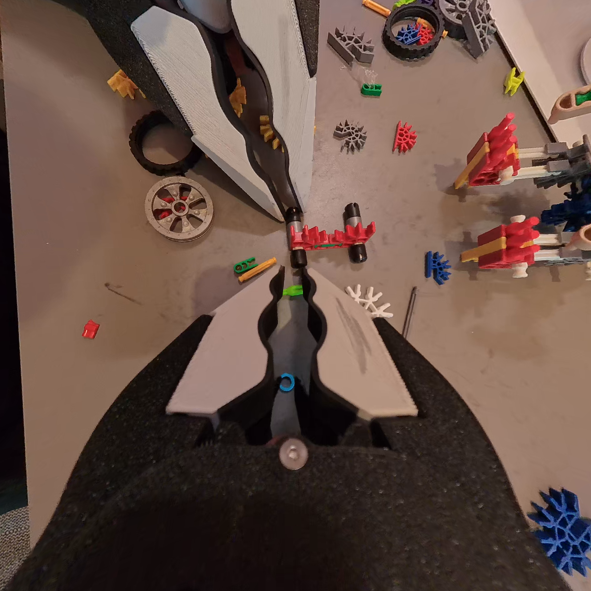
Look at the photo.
The spot at pixel (544, 408) sits 0.149 m from the camera.
The camera sees the spot at pixel (261, 340) at a depth of 0.085 m.
The range from the camera to the spot at pixel (113, 487) is 0.049 m.
The spot at pixel (544, 408) and the spot at pixel (194, 110) are 0.253 m apart.
The camera depth at the spot at pixel (329, 383) is 0.071 m.
From the spot at pixel (498, 323) to the spot at pixel (113, 487) it is 0.199 m.
